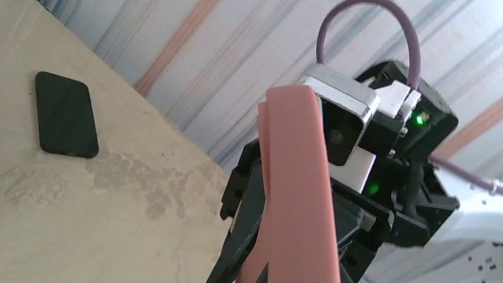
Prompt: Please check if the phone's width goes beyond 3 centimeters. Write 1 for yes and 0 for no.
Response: 1

